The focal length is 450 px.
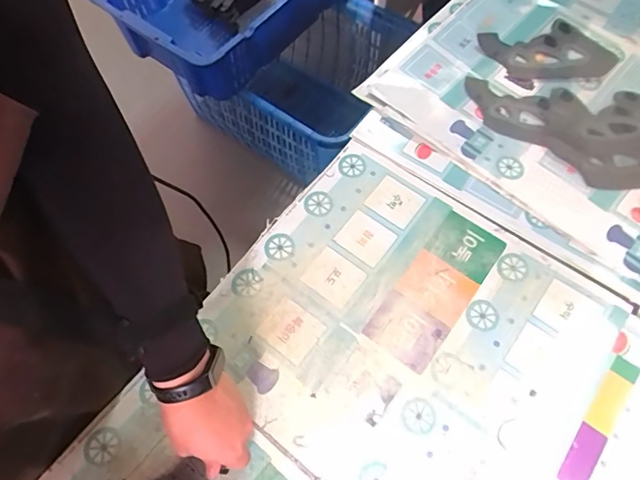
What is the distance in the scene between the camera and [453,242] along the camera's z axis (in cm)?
61.7

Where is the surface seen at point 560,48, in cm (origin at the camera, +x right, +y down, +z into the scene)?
(43.1, -34.2, 81.2)

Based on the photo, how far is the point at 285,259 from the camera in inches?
23.69

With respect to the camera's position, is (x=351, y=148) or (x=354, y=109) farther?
(x=354, y=109)

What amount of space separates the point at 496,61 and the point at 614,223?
33.9cm

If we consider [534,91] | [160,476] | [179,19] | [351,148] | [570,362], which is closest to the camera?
[160,476]

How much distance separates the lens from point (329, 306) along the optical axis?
0.578 metres

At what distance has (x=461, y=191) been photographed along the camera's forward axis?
65.7cm

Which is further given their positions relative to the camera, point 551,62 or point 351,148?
point 551,62

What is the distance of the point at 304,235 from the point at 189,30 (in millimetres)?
988

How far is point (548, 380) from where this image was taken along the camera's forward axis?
55.1 centimetres

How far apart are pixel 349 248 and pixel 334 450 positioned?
0.814 feet

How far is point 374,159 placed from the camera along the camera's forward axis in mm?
675

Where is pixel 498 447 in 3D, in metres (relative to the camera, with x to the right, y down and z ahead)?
(0.202, 0.235, 0.513)

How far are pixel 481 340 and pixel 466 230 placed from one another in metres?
0.151

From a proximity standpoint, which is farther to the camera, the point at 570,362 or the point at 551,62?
the point at 551,62

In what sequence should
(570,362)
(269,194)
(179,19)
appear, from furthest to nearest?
(269,194) → (179,19) → (570,362)

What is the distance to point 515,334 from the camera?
570 mm

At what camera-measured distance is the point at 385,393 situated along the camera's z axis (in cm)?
53.4

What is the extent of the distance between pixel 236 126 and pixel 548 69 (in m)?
0.946

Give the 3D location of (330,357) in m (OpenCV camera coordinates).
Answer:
(0.012, 0.142, 0.549)

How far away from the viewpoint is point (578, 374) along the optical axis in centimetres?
55.3

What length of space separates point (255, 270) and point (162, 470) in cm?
25.0
